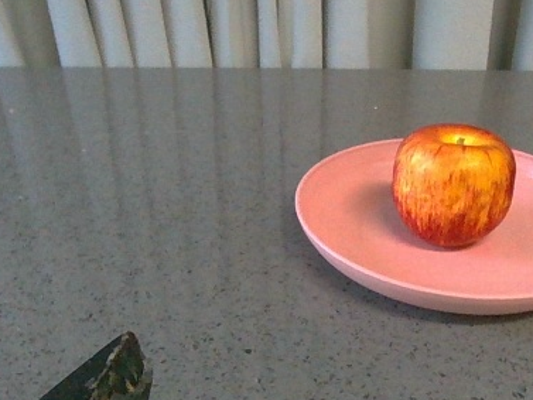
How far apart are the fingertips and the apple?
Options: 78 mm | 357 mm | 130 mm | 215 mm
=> 215 mm
